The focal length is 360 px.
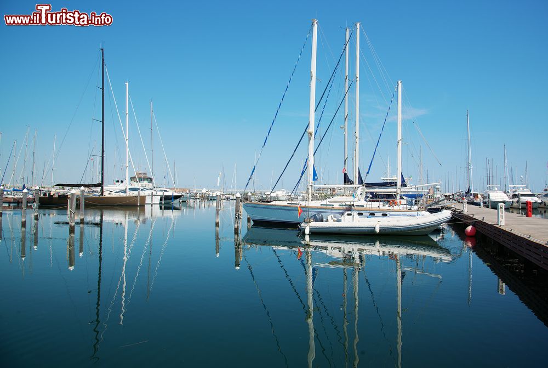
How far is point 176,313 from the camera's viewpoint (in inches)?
366

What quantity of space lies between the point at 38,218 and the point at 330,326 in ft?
103

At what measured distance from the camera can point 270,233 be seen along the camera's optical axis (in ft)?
84.2

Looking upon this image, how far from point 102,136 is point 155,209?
1183 centimetres

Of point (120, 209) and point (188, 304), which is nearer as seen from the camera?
point (188, 304)

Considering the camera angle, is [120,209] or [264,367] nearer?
[264,367]

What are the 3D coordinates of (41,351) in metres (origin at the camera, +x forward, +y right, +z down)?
(7.10, -4.60, 3.33)

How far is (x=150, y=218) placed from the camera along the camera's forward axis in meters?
35.7

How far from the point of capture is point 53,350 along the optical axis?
7148mm

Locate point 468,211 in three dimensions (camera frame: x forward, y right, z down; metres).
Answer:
(33.28, 18.06, 2.60)

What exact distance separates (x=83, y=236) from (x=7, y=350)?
16155 mm

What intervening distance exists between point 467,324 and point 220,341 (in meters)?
5.98

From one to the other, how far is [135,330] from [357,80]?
27.5 meters

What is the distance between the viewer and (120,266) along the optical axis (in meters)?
14.5

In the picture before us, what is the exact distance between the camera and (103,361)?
671cm

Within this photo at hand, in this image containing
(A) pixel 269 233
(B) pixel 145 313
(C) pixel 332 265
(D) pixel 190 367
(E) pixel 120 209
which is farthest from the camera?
(E) pixel 120 209

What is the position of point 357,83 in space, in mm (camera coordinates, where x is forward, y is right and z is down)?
(30500, 7075, -8593)

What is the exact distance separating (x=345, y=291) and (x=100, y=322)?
7.13m

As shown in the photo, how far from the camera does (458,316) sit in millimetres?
9359

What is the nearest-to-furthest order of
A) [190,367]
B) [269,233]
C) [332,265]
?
1. [190,367]
2. [332,265]
3. [269,233]

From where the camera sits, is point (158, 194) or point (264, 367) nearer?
point (264, 367)

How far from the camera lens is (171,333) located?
7984 mm

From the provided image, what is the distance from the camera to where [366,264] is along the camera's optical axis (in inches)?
615
